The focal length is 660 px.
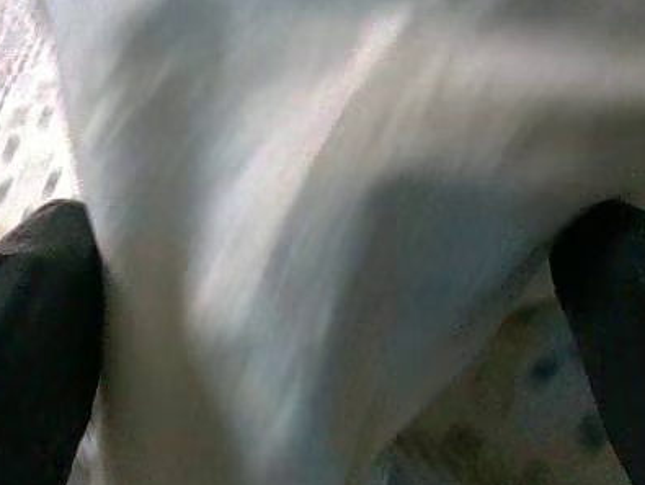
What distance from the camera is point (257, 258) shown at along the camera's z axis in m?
0.074

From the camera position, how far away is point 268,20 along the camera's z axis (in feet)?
0.243

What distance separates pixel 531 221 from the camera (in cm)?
8.6

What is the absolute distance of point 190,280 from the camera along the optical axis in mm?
78

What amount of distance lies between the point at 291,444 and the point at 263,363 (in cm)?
1.0

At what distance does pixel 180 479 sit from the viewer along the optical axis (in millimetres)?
84

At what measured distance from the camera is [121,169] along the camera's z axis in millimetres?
78

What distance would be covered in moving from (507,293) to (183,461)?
0.157ft

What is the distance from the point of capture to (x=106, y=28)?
76 millimetres

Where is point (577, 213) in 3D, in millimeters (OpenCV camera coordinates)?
(34, -4, 91)

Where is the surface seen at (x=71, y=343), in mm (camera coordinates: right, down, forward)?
(-29, 12, 77)

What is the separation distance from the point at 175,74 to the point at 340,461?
0.165 ft

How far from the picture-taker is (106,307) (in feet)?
0.277

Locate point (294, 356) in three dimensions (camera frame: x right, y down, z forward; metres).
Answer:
(-0.003, 0.012, 0.075)

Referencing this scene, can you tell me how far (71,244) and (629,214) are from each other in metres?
0.070

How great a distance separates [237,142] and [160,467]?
42 millimetres

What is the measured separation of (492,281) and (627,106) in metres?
0.028

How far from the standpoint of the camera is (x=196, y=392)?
0.080 m
